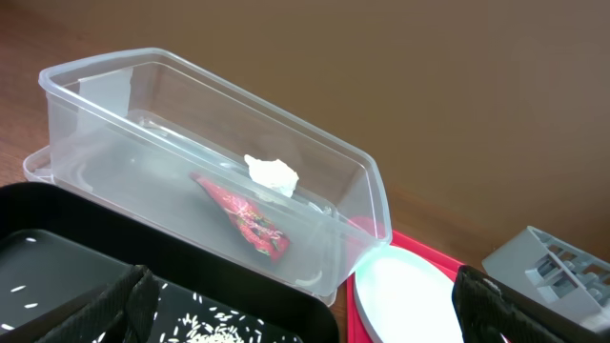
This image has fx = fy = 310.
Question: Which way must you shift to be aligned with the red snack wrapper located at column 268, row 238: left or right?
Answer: left

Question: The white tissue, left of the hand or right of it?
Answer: left

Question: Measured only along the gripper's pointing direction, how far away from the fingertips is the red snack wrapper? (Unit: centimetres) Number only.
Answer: 15.6

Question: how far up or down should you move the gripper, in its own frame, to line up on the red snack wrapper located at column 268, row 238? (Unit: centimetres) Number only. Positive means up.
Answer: -10.6

